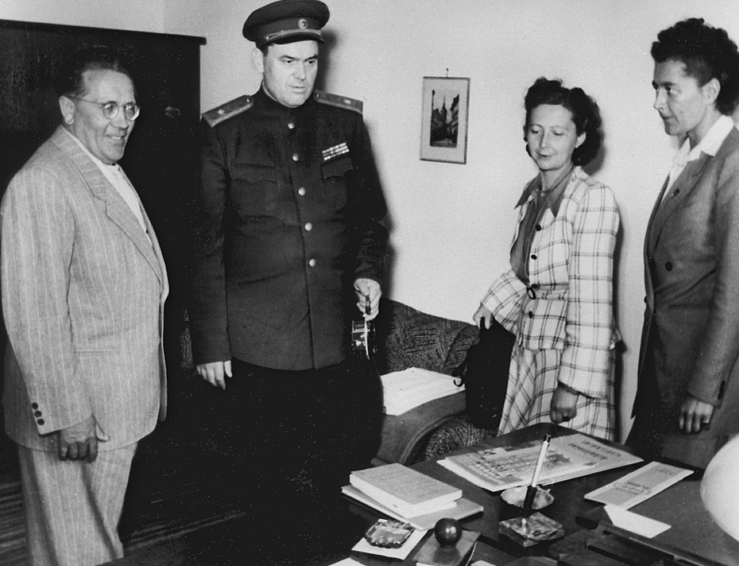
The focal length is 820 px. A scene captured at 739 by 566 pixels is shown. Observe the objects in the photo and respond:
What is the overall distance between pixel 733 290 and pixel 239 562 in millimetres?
1454

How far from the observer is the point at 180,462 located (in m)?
3.53

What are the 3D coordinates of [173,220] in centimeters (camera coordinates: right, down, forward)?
(-101, -32, 419)

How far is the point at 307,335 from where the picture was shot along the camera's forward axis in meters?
2.84

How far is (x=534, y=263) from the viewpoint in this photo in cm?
263

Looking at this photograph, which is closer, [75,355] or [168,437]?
[75,355]

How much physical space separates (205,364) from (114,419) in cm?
37

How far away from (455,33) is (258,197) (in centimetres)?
117

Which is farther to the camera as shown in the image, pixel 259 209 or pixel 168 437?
pixel 168 437

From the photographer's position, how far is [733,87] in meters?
2.37

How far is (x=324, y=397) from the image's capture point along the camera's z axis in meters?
2.95

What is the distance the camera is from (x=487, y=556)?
1.55 meters

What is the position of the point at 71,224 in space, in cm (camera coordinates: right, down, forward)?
(-83, -16, 228)

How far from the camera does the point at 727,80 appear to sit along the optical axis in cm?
236

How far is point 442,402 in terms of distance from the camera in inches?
123

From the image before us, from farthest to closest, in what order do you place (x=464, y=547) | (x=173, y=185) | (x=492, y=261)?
(x=173, y=185), (x=492, y=261), (x=464, y=547)

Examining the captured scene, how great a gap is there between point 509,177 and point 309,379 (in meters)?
1.12

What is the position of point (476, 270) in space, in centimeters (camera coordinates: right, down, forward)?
(44, -5, 338)

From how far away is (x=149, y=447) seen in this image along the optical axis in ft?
11.5

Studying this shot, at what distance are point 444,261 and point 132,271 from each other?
1.48m

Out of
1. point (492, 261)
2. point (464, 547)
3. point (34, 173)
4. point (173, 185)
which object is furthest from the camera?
point (173, 185)

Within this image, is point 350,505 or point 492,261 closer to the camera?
point 350,505

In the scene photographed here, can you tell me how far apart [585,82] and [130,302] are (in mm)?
1739
